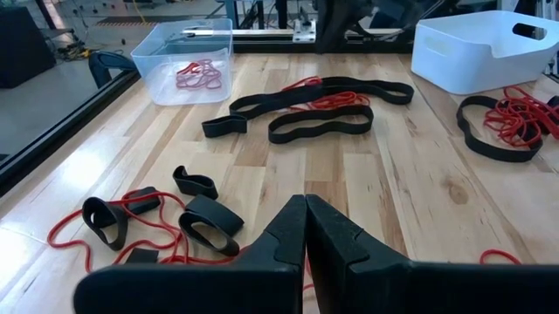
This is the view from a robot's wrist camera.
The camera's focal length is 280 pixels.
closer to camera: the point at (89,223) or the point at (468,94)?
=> point at (89,223)
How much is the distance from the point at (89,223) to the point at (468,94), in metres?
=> 0.519
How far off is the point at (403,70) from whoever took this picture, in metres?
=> 0.520
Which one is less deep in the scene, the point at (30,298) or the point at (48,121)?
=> point at (30,298)
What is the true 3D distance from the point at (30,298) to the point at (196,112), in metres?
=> 0.280
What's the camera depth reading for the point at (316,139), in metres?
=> 0.359
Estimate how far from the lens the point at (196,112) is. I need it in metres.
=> 0.421
